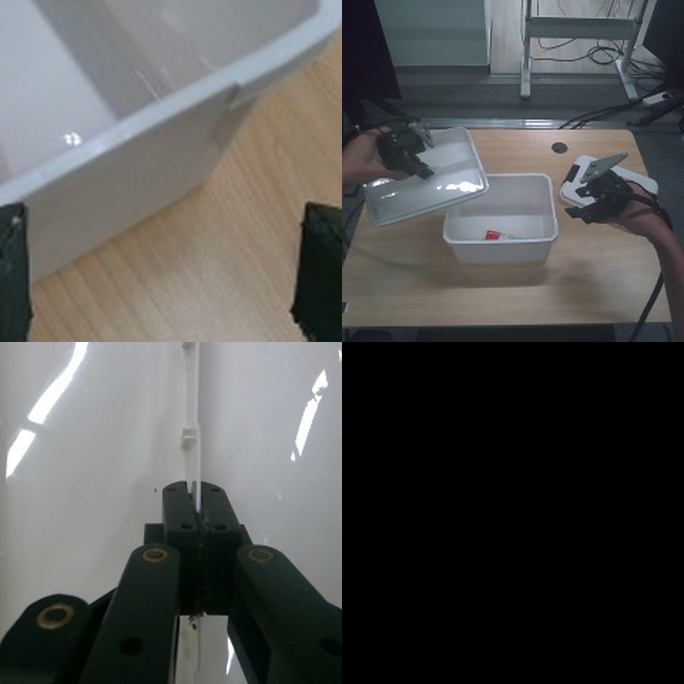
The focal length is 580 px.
how much farther is point column 62, row 33 compared to point column 253, row 332
Round it. Tell me briefly. -> The depth of point column 62, row 33 exceeds that of point column 253, row 332 by 5 centimeters.
how much farther is point column 112, row 30 compared to point column 244, row 282
Round it. Tell me briefly. -> The depth of point column 112, row 30 exceeds that of point column 244, row 282 by 5 centimeters.
how much farther is point column 162, row 186 compared to point column 78, row 173
Round it. Tell me briefly. -> The depth of point column 162, row 186 exceeds that of point column 78, row 173 by 9 centimeters.
Estimate depth: point column 3, row 11. Round it. Tell me briefly. -> Relative to the camera, point column 3, row 11 sits at a depth of 31 centimeters.
